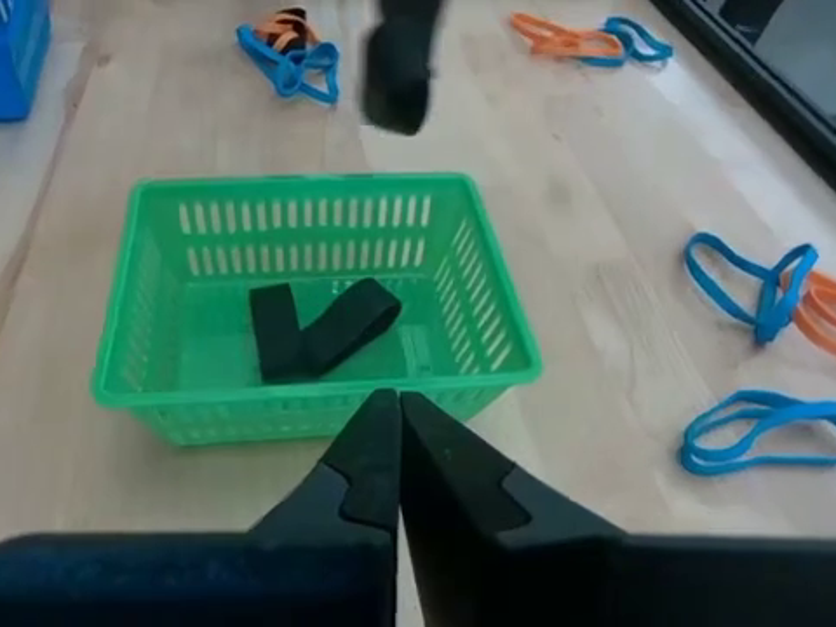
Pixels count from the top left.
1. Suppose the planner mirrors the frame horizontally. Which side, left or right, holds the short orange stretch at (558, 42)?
left
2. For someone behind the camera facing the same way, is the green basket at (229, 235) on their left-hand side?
yes
